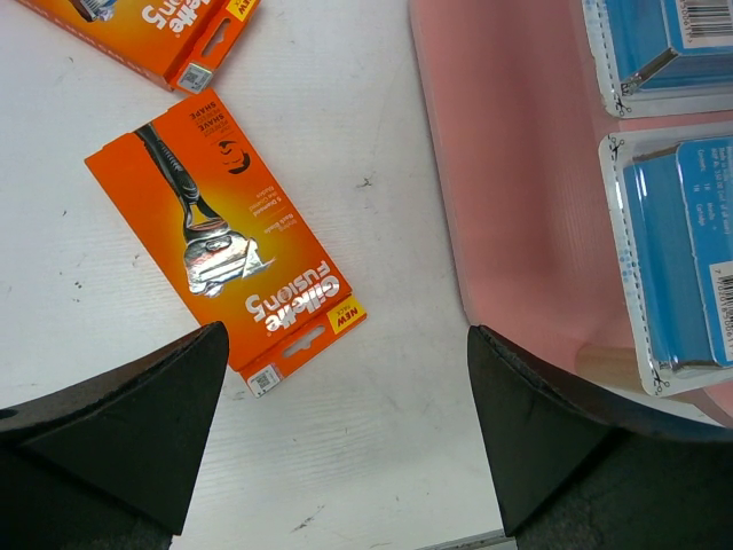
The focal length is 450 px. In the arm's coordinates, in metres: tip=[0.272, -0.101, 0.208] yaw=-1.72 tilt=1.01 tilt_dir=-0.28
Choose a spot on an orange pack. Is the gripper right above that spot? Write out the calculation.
Orange pack: at (187, 180)
Where the gripper would land: (309, 329)
Error right in the picture ≈ -0.087 m
Error up in the picture ≈ 0.100 m
Picture right, in the arm's axes = (cos(yaw), sin(yaw)) = (cos(-1.72), sin(-1.72)) = (-0.149, -0.989)
Picture up, in the arm's axes = (-sin(yaw), cos(yaw)) = (0.989, -0.149)
Move = error right · picture right + error up · picture up = -0.087 · (-0.149, -0.989) + 0.100 · (0.989, -0.149) = (0.112, 0.071) m
New position = tip + move = (0.272, -0.101) + (0.112, 0.071) = (0.384, -0.030) m
Distance to move = √(0.112² + 0.071²) = 0.133 m
Lined up (within 0.02 m)? 0.133 ≥ 0.02, so no
